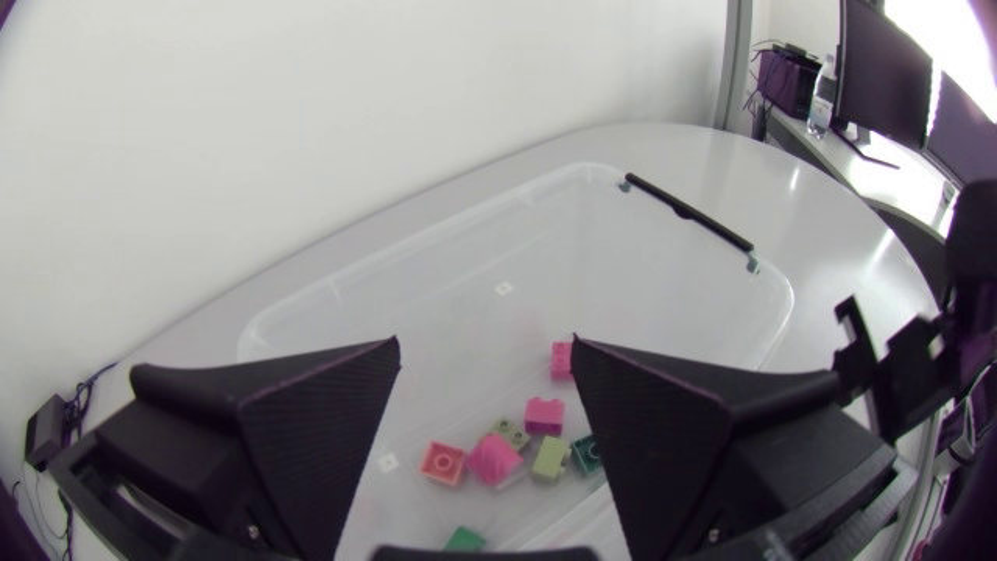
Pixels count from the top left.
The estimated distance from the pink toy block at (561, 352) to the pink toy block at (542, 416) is 7 cm.
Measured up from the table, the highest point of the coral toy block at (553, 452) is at 3 cm.
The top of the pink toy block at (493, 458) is 5 cm above the table.
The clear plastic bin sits 25 cm from the camera.
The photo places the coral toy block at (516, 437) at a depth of 26 cm.
